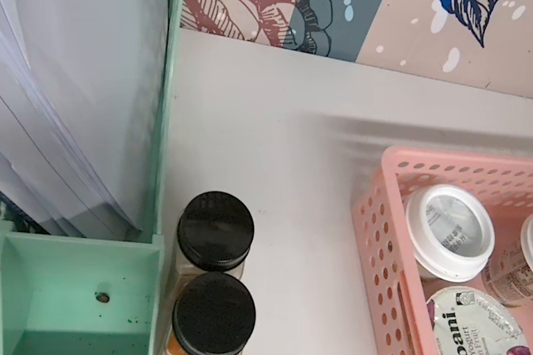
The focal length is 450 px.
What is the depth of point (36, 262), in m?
0.266
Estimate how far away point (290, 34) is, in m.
0.471
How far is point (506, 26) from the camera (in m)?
0.493
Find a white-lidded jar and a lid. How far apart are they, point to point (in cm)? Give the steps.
White-lidded jar: pixel (450, 225), depth ≈ 34.0 cm
Lid: pixel (215, 222), depth ≈ 25.2 cm
Gap in the image plane ≈ 17.0 cm
Depth gap = 34.0 − 25.2 = 8.8 cm
Straight-line distance = √(gap in the image plane² + depth gap²) = √(17.0² + 8.8²) = 19.1 cm
